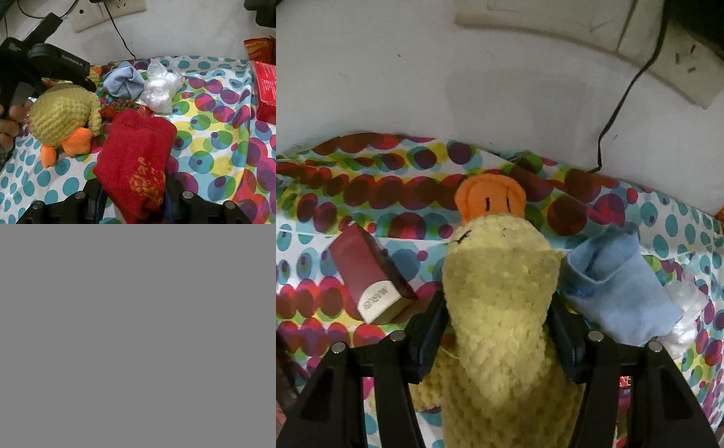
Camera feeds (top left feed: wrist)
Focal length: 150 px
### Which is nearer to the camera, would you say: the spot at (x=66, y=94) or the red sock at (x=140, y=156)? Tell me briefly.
The red sock at (x=140, y=156).

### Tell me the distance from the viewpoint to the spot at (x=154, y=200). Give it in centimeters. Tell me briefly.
Somewhere near 7.2 cm.

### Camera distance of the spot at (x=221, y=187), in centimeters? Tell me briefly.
Looks like 9.0 cm.

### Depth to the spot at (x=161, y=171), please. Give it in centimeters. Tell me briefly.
About 8.5 cm from the camera.

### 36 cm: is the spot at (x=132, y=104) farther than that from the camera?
no

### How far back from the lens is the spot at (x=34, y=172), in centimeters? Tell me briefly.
Around 16.7 cm.

